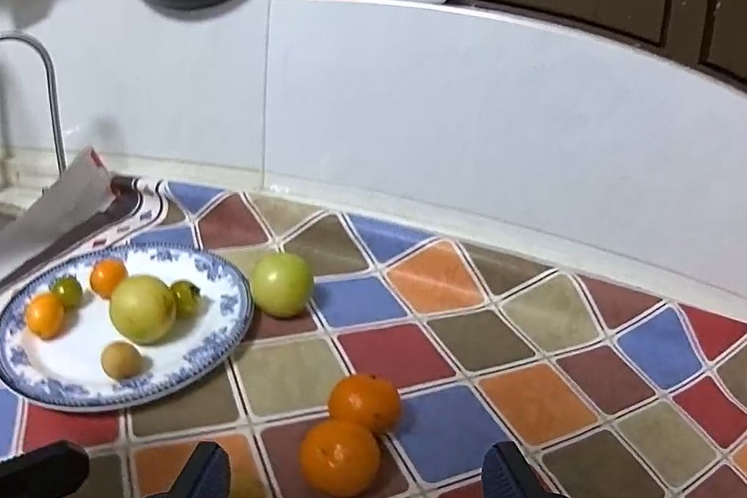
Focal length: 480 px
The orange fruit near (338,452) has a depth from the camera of two hundred twenty-nine millimetres.
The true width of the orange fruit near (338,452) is forty-one millimetres.
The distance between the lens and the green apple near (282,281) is three hundred forty-nine millimetres.
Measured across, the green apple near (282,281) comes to forty-eight millimetres.
